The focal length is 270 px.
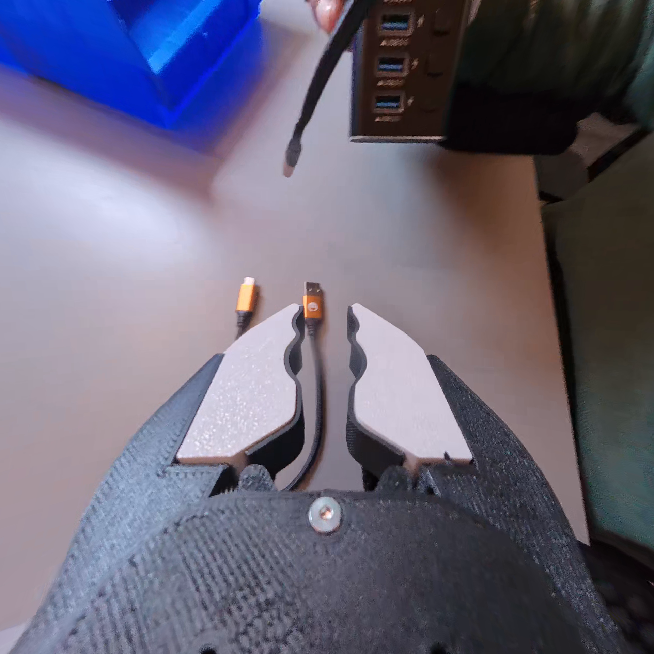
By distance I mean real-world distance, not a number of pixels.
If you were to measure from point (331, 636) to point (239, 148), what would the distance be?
0.30m

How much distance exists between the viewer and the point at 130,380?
183mm

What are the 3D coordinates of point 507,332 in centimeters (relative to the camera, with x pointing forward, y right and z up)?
(22.6, 14.9, -0.4)

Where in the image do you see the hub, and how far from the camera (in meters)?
(396, 71), 0.126 meters

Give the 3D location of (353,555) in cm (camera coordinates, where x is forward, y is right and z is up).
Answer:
(4.5, 0.4, -3.7)

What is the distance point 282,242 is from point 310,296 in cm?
5.5

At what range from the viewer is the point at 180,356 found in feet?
0.63

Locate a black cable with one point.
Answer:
[311, 106]

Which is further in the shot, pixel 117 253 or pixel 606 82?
pixel 606 82

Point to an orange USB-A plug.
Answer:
(312, 304)

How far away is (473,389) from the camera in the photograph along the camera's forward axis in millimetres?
209

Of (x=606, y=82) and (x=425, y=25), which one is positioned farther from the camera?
(x=606, y=82)

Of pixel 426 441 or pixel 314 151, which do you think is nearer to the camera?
pixel 426 441

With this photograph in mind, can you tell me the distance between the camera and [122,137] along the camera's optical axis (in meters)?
0.24

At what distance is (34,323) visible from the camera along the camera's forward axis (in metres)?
0.19

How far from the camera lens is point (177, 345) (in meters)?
0.19

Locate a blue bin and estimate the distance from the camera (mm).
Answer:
(124, 53), 184 mm

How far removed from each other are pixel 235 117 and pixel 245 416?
29.5cm

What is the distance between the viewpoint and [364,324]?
0.362 feet

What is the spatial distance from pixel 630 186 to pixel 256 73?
35.1 cm

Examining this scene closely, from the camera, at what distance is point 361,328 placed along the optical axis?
4.25 inches
